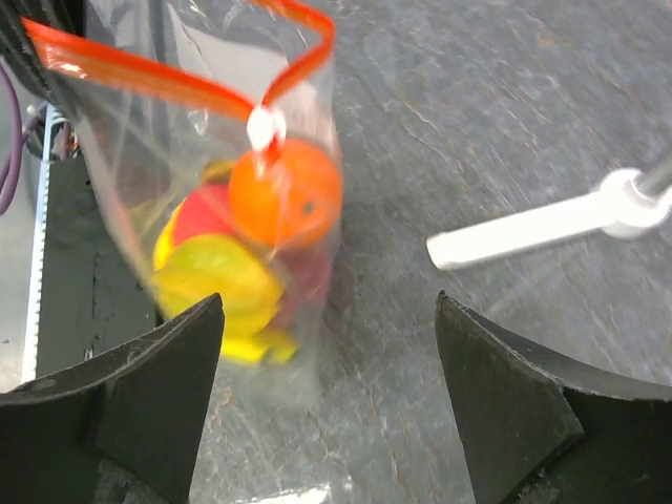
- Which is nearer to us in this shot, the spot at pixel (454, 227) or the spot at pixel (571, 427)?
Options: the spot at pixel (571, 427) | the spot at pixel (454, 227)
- the spot at pixel (571, 427)
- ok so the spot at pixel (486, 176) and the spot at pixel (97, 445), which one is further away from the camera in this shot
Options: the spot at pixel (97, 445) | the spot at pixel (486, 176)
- the spot at pixel (486, 176)
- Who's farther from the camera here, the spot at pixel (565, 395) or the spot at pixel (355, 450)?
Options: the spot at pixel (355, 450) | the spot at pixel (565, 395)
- the spot at pixel (355, 450)
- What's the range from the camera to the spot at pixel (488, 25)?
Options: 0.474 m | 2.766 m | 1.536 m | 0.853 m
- 0.474 m
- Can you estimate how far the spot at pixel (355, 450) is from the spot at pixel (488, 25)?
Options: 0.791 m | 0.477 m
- 0.477 m
